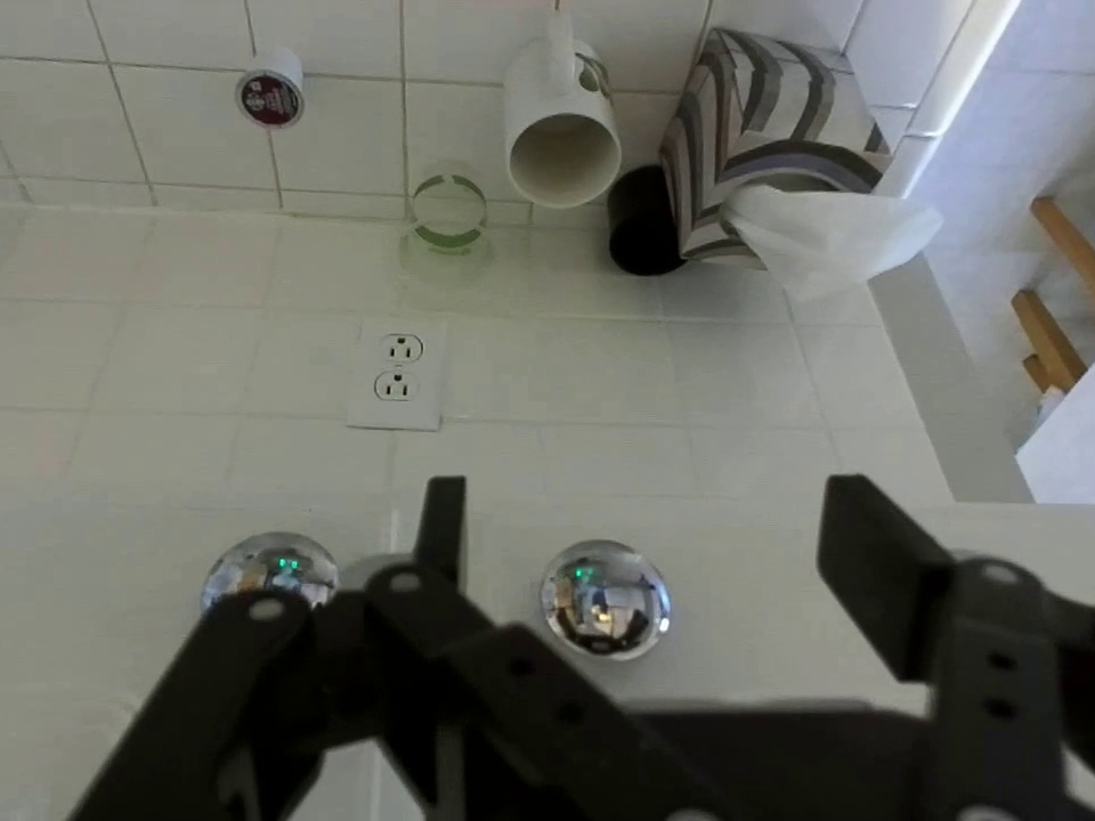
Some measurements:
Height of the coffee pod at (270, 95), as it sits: 2.0 inches
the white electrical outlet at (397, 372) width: 2.8 inches
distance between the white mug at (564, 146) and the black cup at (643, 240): 4.9 inches
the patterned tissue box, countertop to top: 5.3 inches
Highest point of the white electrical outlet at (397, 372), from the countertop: 8.6 inches
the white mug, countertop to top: 4.1 inches
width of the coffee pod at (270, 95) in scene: 1.8 inches
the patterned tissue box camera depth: 21.9 inches
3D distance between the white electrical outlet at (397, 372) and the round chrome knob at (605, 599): 18.5 inches
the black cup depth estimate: 27.5 inches
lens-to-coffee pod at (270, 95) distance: 23.7 inches
